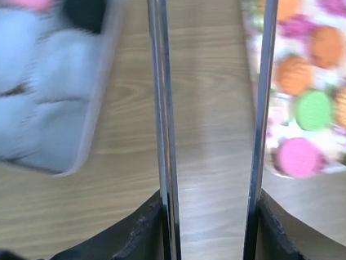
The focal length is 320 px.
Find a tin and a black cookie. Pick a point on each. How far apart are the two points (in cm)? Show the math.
Tin: pixel (101, 81), depth ~ 31.6 cm
Black cookie: pixel (85, 6), depth ~ 29.0 cm
Gap across the image ~ 6.3 cm
Depth gap = 31.6 - 29.0 = 2.6 cm
Distance = sqrt(gap across the image**2 + depth gap**2) = sqrt(6.3**2 + 2.6**2) = 6.8 cm
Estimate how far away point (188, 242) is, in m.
0.35
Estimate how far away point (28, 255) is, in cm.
32.6
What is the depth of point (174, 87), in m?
0.33
